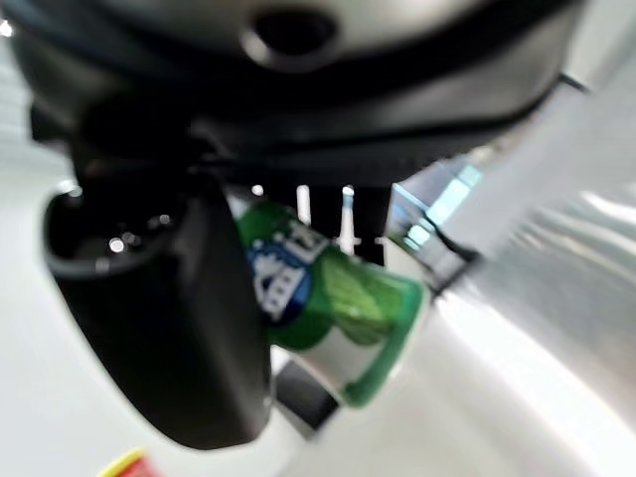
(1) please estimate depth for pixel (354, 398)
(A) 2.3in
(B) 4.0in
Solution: B
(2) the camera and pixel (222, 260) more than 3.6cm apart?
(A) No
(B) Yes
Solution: B
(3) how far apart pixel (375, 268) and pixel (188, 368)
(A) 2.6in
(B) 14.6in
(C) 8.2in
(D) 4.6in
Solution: A
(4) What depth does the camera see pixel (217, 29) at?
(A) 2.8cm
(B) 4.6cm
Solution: B
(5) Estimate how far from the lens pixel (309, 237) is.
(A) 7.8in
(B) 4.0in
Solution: B
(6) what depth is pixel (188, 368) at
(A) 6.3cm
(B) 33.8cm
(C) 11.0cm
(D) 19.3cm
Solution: A
